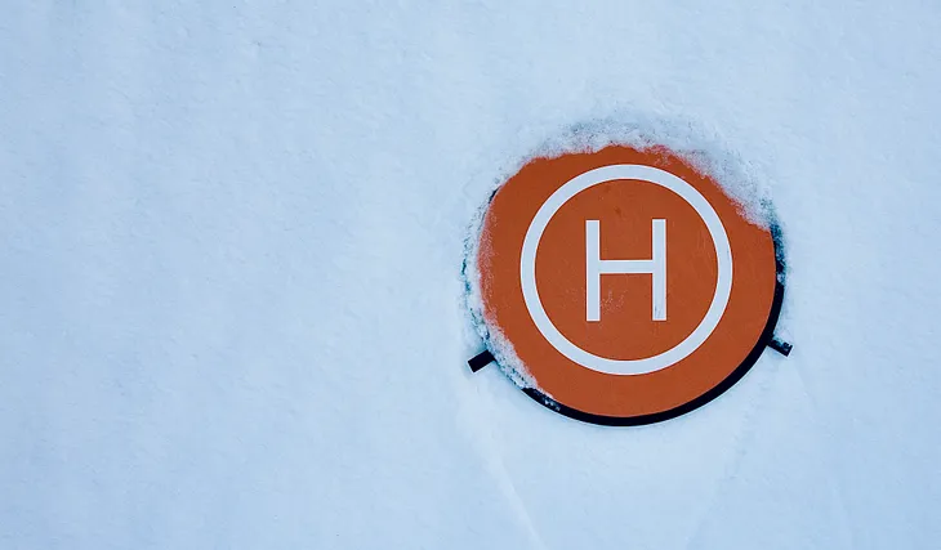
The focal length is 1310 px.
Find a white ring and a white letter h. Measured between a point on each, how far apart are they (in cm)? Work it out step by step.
White ring: pixel (594, 180), depth ≈ 309.3 cm
White letter h: pixel (625, 268), depth ≈ 308.5 cm
Difference in the image plane ≈ 21.9 cm
Depth difference = 309.3 - 308.5 = 0.8 cm
Straight-line distance = √(difference in the image plane² + depth difference²) = √(21.9² + 0.8²) = 21.9 cm
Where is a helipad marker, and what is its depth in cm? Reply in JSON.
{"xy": [627, 282], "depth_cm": 308.7}
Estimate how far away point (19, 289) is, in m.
3.145
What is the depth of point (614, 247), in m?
3.082
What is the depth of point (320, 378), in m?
3.140
